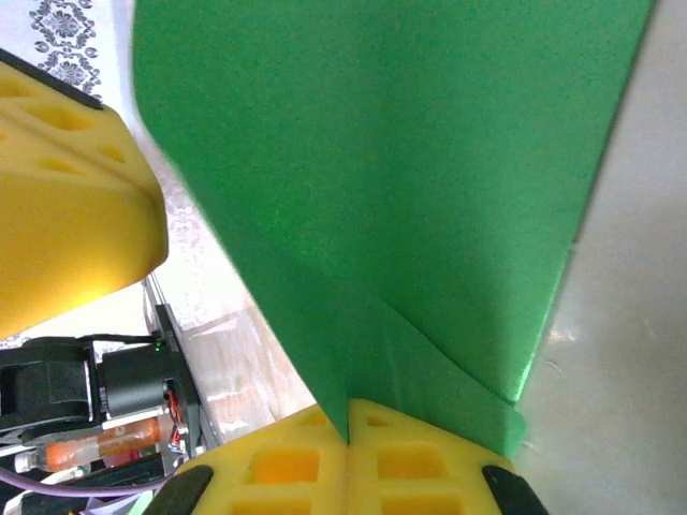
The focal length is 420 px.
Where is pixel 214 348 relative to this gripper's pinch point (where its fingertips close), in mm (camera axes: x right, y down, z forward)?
(-82, 19, 173)

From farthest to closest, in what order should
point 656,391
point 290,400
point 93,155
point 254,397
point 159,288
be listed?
point 159,288, point 254,397, point 290,400, point 93,155, point 656,391

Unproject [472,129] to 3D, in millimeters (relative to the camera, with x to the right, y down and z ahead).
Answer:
(20, -20, 64)

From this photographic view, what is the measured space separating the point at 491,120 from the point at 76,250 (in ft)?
0.213

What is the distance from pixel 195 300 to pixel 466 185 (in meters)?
0.272

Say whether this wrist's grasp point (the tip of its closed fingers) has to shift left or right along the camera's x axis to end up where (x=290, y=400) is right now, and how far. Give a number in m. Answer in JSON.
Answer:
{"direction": "left", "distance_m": 0.020}

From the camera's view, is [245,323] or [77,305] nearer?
[77,305]

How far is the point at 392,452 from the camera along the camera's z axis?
0.071m

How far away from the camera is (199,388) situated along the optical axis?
346 mm

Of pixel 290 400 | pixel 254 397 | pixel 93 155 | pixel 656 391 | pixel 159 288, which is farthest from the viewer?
pixel 159 288

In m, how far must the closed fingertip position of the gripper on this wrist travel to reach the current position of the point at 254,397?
0.115

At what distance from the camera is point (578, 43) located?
0.165ft

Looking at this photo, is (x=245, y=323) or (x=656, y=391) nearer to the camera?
(x=656, y=391)

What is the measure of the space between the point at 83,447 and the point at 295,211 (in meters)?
0.869

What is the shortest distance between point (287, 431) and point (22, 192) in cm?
5.5

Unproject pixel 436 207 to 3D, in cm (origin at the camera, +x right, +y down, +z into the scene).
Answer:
(1.6, -0.9, 7.3)

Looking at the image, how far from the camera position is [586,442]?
0.056m

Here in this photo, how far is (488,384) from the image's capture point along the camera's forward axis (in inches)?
2.75

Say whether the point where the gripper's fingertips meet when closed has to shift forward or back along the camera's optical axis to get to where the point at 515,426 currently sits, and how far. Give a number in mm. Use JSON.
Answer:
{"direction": "back", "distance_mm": 27}

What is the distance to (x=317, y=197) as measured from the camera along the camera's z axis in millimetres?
89

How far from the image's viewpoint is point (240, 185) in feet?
0.303

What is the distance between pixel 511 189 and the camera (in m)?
0.061

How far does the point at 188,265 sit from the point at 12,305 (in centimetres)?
26.0

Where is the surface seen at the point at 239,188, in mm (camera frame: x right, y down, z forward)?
(-23, -16, 93)

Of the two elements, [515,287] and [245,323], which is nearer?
[515,287]

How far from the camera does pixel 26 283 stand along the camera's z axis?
0.061 metres
